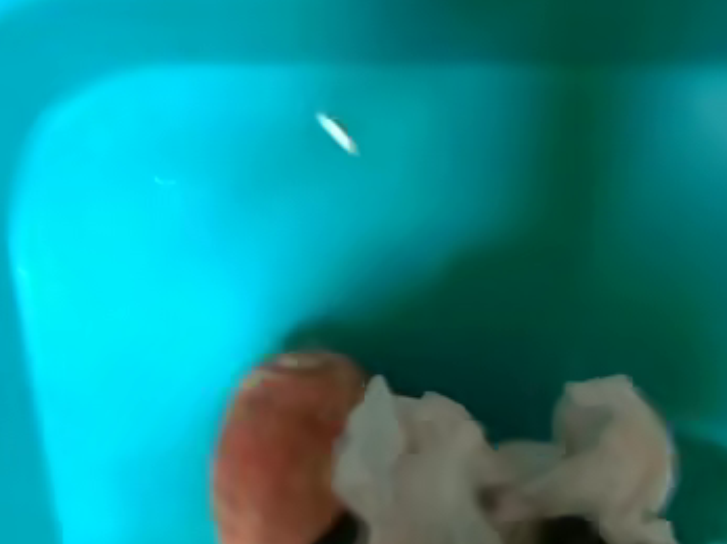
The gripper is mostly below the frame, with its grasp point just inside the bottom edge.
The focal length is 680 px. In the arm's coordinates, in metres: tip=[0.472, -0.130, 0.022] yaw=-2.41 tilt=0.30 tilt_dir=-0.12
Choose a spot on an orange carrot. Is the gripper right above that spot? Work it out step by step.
Orange carrot: at (281, 467)
Where the gripper would land: (459, 537)
Error right in the image ≈ -0.027 m
Error up in the image ≈ 0.007 m
Image right, in the arm's axes = (cos(yaw), sin(yaw)) = (cos(-2.41), sin(-2.41)) = (-0.744, -0.668)
Image up, in the arm's axes = (-sin(yaw), cos(yaw)) = (0.668, -0.744)
Move = error right · image right + error up · image up = -0.027 · (-0.744, -0.668) + 0.007 · (0.668, -0.744) = (0.025, 0.013) m
Goal = tip + move = (0.472, -0.130) + (0.025, 0.013) = (0.497, -0.117) m
Length of the move = √(0.025² + 0.013²) = 0.028 m
Lined up (within 0.02 m)? 0.028 ≥ 0.02, so no
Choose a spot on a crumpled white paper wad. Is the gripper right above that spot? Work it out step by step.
Crumpled white paper wad: at (508, 494)
Where the gripper would land: (459, 537)
Error right in the image ≈ 0.007 m
Error up in the image ≈ 0.010 m
Image right, in the arm's axes = (cos(yaw), sin(yaw)) = (cos(-2.41), sin(-2.41)) = (-0.744, -0.668)
Image up, in the arm's axes = (-sin(yaw), cos(yaw)) = (0.668, -0.744)
Move = error right · image right + error up · image up = 0.007 · (-0.744, -0.668) + 0.010 · (0.668, -0.744) = (0.001, -0.012) m
Goal = tip + move = (0.472, -0.130) + (0.001, -0.012) = (0.473, -0.142) m
Length of the move = √(0.001² + (-0.012)²) = 0.012 m
Lined up (within 0.02 m)? 0.012 < 0.02, so yes
